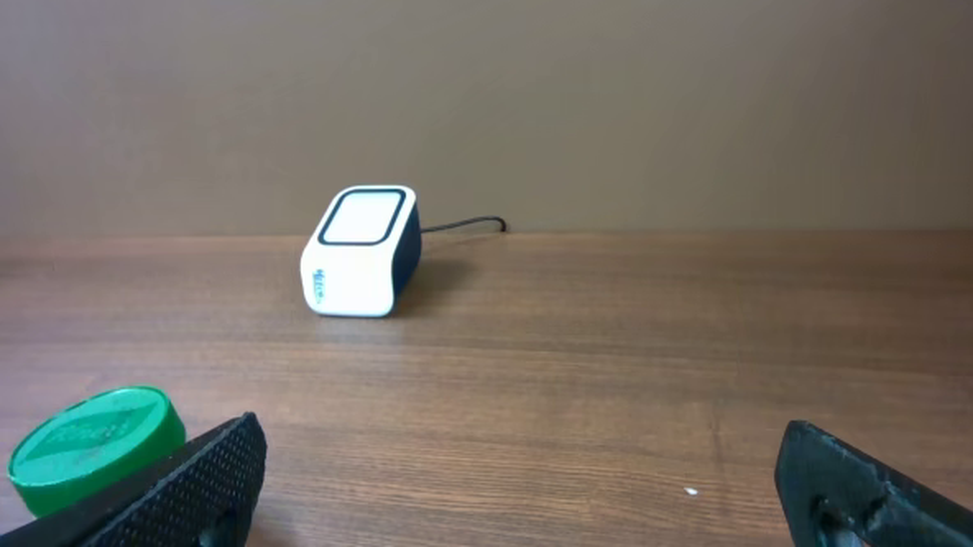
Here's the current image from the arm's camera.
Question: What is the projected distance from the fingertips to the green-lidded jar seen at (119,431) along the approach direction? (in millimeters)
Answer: I'd say 121 mm.

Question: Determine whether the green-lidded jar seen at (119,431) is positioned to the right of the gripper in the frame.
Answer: no

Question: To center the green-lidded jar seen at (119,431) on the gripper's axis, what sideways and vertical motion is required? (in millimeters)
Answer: Shift 193 mm to the left and 113 mm down.

